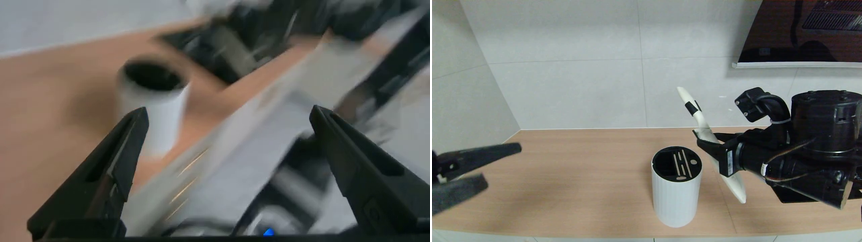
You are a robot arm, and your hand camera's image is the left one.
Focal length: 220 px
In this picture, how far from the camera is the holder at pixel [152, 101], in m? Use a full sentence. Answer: The holder at pixel [152, 101] sits 0.412 m from the camera.
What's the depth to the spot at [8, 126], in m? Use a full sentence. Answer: Measured from the camera, the spot at [8, 126] is 0.489 m away.
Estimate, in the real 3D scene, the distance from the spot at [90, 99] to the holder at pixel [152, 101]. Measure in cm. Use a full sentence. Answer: As the crow flies, the spot at [90, 99] to the holder at pixel [152, 101] is 30.9 cm.
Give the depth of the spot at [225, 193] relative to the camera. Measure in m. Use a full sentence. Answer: From the lens, the spot at [225, 193] is about 1.458 m away.
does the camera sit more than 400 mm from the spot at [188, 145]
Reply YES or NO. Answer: YES
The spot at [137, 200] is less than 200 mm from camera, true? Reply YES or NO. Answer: NO
